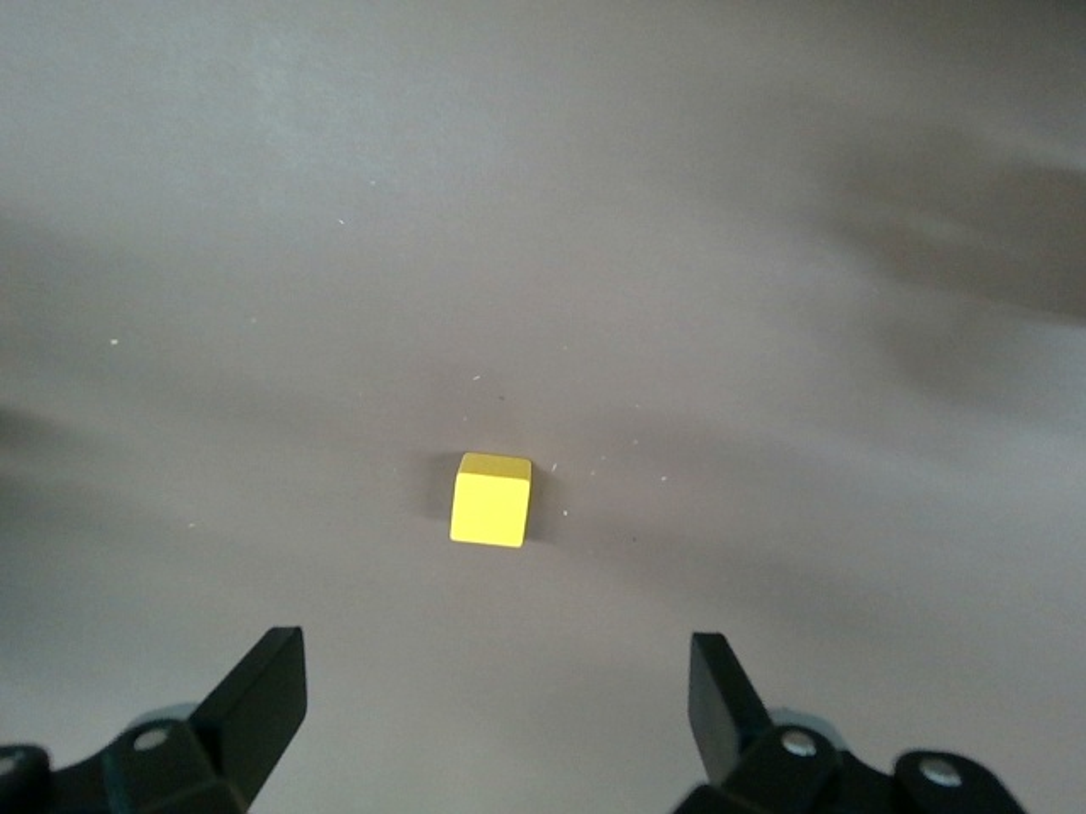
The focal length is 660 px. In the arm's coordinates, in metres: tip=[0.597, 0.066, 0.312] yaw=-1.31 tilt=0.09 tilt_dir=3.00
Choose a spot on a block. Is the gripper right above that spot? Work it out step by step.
Block: pixel (491, 499)
Where the gripper would land: (542, 406)
Gap right in the picture ≈ -0.033 m
Gap up in the picture ≈ -0.054 m
Picture right, in the arm's axes = (cos(yaw), sin(yaw)) = (cos(-1.31), sin(-1.31)) = (0.258, -0.966)
Picture up, in the arm's axes = (-sin(yaw), cos(yaw)) = (0.966, 0.258)
Move = gap right × picture right + gap up × picture up = -0.033 × (0.258, -0.966) + (-0.054) × (0.966, 0.258) = (-0.061, 0.018) m
New position = tip + move = (0.597, 0.066) + (-0.061, 0.018) = (0.536, 0.084) m
Distance to move = √((-0.061)² + 0.018²) = 0.064 m
Lined up (within 0.02 m)? 0.064 ≥ 0.02, so no
